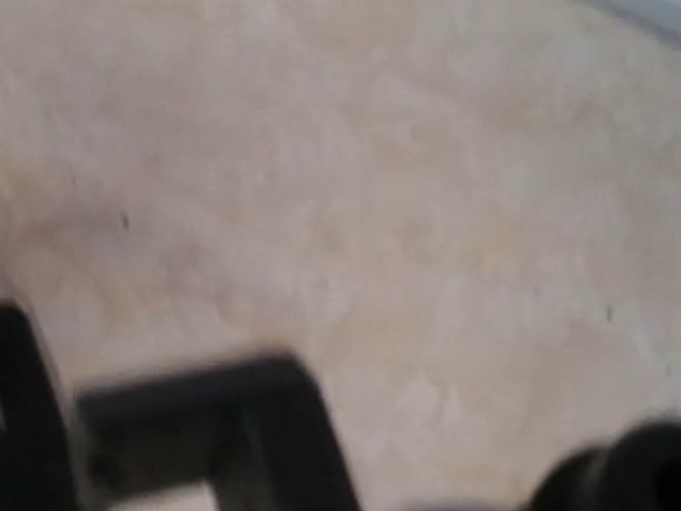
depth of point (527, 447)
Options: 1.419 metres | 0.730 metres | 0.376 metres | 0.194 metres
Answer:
0.376 metres
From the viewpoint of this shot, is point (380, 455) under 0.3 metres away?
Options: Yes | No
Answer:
No
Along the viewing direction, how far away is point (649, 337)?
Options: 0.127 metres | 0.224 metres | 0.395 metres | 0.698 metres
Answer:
0.395 metres
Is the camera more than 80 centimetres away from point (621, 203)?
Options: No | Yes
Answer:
No
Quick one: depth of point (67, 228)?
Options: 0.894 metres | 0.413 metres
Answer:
0.413 metres
